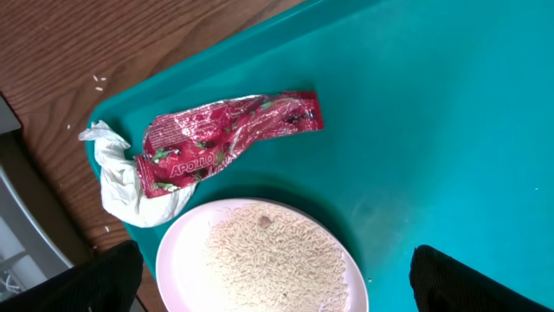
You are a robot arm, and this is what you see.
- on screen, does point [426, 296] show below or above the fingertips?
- Point [426, 296] appears below the fingertips in the picture.
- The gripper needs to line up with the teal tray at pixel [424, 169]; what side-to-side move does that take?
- It comes to 10.5 centimeters right.
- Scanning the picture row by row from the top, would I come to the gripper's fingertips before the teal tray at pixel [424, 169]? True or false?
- False.
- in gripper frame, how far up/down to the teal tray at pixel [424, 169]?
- Go 2.4 centimeters down.
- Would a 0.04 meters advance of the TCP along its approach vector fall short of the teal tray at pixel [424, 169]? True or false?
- True
